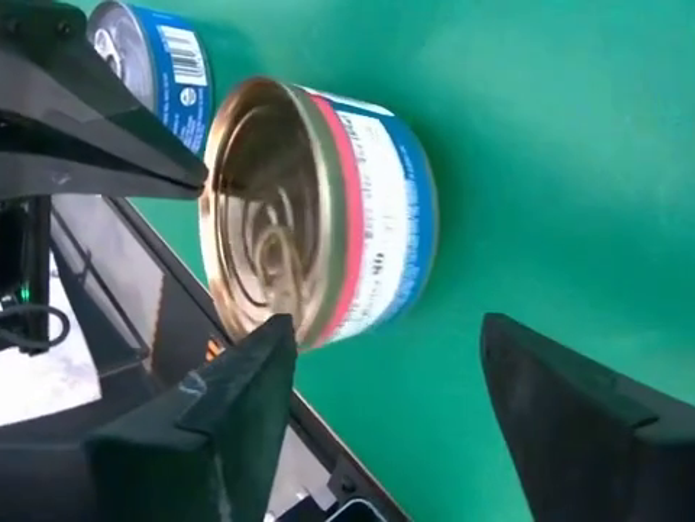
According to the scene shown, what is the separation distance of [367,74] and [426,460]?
0.149 meters

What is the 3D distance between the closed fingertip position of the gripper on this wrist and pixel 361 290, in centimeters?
2.9

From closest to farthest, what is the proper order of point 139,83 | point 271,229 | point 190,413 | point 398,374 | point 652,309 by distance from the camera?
point 190,413 → point 652,309 → point 271,229 → point 398,374 → point 139,83

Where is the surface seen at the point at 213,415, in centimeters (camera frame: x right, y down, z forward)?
(-1.8, 2.0, 6.2)

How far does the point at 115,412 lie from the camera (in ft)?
6.973

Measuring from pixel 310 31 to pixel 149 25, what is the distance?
8.3 centimetres

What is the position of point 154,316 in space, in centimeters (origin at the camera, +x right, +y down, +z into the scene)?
(-13.7, 4.0, 33.6)

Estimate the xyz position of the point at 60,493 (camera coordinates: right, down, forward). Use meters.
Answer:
(-0.022, 0.018, 0.036)

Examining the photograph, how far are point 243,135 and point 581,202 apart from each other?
10.4cm

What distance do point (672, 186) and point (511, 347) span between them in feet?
0.216

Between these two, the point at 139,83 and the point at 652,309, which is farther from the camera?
the point at 139,83

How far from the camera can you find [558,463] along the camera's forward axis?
75mm

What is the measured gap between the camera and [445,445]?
0.577 ft

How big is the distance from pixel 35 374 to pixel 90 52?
2389mm

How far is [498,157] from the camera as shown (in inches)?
5.67

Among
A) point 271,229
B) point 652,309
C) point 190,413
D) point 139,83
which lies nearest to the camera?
point 190,413

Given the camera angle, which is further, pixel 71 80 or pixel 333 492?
pixel 333 492

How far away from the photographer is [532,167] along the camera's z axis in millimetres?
137

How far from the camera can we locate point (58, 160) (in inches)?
6.20

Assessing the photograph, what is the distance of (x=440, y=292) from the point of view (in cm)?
16.7

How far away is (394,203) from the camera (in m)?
0.135

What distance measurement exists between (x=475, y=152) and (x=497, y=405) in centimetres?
8.3

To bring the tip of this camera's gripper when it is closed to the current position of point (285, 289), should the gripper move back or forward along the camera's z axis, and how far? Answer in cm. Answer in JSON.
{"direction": "forward", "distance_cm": 3.6}

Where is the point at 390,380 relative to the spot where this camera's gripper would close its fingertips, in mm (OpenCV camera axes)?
(5, 31, 81)

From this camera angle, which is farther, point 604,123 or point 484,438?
point 484,438

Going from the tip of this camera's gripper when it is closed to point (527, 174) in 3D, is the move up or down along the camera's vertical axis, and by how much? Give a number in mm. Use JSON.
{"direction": "up", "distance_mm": 43}

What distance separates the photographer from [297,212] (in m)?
0.136
